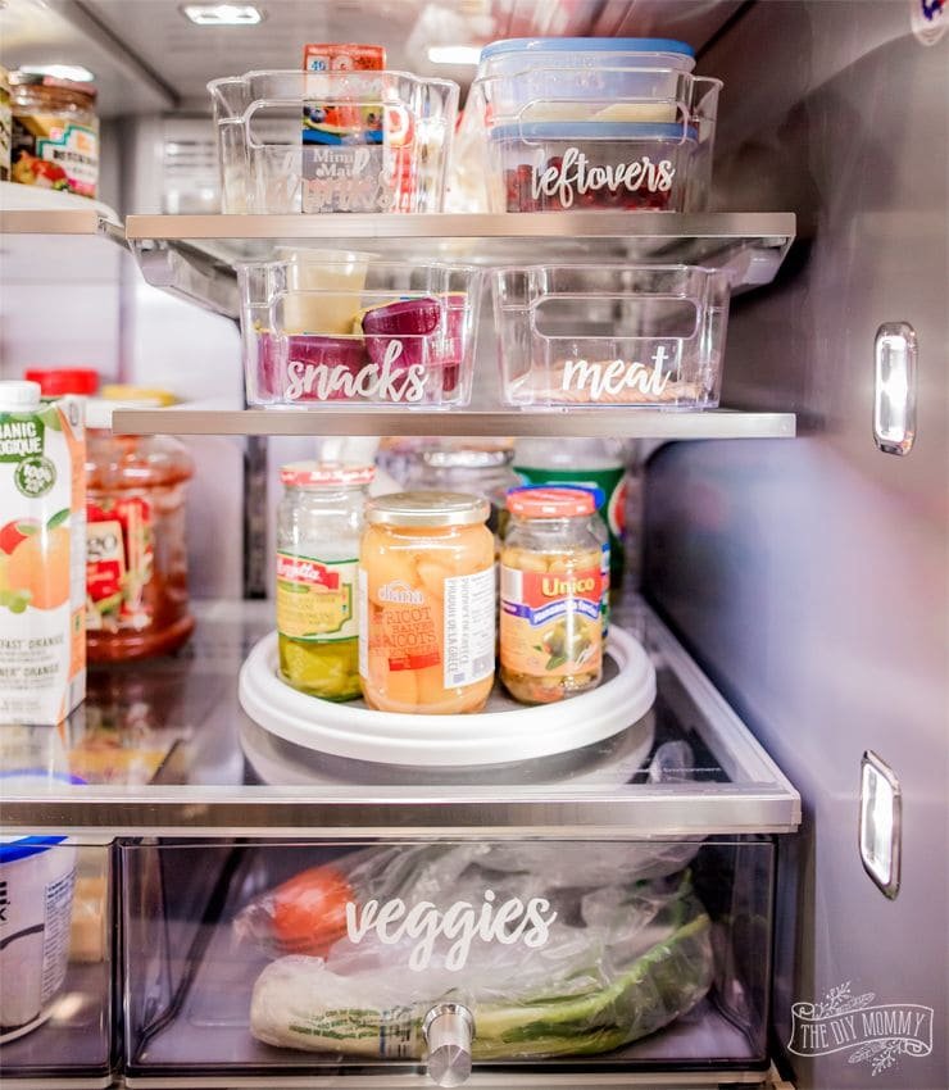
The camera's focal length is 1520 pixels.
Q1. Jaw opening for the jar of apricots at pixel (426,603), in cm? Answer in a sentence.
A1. Edge to edge, the jar of apricots at pixel (426,603) spans 8.4 cm.

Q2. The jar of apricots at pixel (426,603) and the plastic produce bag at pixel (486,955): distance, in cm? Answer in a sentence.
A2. Going straight from the jar of apricots at pixel (426,603) to the plastic produce bag at pixel (486,955) covers 22.3 cm.

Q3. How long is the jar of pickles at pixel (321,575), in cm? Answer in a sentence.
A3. The span of the jar of pickles at pixel (321,575) along its longest direction is 15.5 cm.

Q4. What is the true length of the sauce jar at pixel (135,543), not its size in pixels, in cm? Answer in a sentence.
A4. Lengthwise, the sauce jar at pixel (135,543) comes in at around 19.8 cm.

